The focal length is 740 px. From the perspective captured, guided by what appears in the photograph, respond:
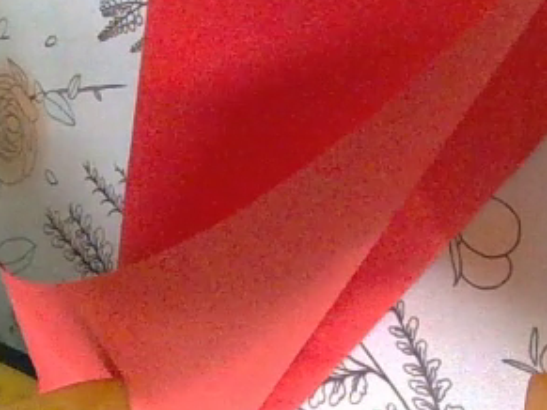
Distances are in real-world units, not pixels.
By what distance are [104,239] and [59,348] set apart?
0.120 feet

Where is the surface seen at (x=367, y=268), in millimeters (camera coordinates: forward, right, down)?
(106, 14, 9)

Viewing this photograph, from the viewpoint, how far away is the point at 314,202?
0.094 meters

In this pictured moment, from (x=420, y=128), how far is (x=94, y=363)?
0.214 ft

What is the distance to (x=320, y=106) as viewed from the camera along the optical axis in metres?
0.111

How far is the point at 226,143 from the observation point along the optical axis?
0.123 metres

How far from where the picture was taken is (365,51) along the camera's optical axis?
10.4 cm

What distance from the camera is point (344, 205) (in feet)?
0.305

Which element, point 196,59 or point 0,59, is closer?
point 196,59

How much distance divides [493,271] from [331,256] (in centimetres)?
2.3

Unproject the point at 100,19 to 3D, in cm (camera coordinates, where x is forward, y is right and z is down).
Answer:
(14.6, -3.5, -3.7)

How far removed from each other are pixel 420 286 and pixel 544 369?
0.81 inches

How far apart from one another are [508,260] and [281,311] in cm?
3.2

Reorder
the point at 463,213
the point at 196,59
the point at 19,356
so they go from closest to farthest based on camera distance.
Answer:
the point at 463,213, the point at 196,59, the point at 19,356

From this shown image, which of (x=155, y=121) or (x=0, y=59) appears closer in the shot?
(x=155, y=121)

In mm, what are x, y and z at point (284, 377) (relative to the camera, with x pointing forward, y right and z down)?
(117, 2, 26)

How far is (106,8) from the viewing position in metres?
0.145

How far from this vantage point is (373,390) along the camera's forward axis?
0.118 meters

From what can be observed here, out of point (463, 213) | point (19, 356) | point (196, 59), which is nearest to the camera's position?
point (463, 213)

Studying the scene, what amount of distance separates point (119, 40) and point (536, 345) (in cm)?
9.5

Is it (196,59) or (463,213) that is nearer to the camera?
(463,213)

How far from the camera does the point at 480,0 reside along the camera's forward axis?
92 millimetres

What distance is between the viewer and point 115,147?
0.491 ft
